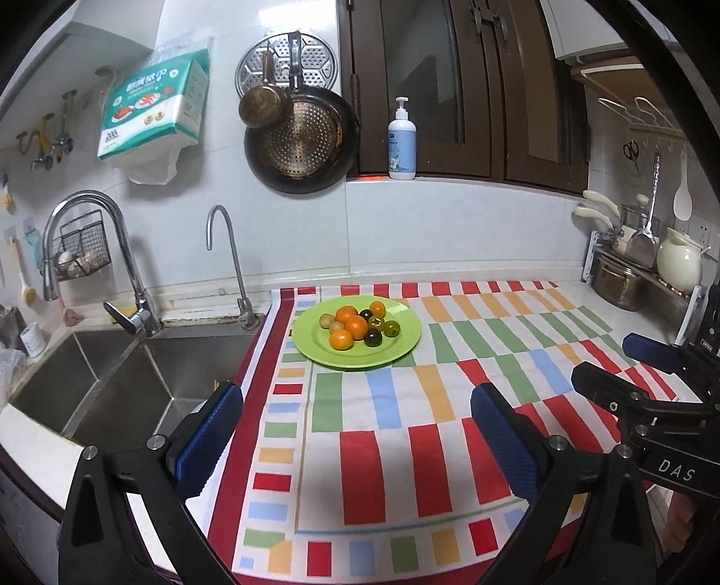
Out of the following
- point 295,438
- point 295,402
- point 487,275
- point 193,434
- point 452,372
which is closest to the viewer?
point 193,434

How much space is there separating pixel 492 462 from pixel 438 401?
4.38 inches

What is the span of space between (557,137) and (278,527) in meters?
1.008

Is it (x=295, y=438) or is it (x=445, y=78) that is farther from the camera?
(x=445, y=78)

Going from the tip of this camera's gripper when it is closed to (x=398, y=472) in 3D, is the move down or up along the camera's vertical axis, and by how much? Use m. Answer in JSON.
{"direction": "down", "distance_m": 0.137}

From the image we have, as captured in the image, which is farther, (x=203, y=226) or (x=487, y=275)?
(x=487, y=275)

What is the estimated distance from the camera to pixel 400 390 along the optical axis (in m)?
0.353

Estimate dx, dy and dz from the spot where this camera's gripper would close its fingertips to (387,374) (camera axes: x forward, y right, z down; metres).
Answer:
(0.251, 0.044, 0.063)

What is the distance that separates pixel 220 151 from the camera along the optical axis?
459 mm

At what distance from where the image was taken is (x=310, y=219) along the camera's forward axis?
21.70 inches

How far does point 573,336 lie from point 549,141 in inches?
21.54

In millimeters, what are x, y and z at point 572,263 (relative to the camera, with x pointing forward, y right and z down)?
(636, 646, -128)

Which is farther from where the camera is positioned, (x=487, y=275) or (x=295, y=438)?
(x=487, y=275)

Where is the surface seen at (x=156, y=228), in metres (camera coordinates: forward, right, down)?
(0.518, -0.481, -0.184)

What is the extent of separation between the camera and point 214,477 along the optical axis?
0.232m

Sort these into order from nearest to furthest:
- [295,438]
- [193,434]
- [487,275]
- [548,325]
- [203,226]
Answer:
1. [193,434]
2. [295,438]
3. [548,325]
4. [203,226]
5. [487,275]

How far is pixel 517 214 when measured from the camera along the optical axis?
1.860 ft

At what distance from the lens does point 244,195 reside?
20.14 inches

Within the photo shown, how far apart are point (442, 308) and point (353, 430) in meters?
0.332

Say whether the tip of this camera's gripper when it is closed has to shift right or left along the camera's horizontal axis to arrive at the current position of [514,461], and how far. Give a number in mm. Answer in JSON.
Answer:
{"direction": "right", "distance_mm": 50}

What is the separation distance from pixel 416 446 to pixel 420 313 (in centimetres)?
30.0

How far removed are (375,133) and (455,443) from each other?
602 mm

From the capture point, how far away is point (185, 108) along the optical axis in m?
0.330

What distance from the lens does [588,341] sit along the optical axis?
0.398m

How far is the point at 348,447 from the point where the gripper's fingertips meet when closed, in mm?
191

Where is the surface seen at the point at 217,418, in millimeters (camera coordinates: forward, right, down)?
(83, -49, 40)

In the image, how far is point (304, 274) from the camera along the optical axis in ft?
1.986
